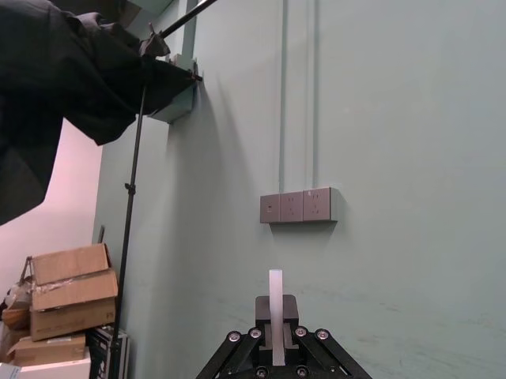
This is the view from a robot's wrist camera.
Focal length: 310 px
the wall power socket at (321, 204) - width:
85 millimetres
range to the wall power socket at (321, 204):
806 millimetres
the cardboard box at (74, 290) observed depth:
1597 millimetres
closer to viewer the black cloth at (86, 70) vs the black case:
the black cloth
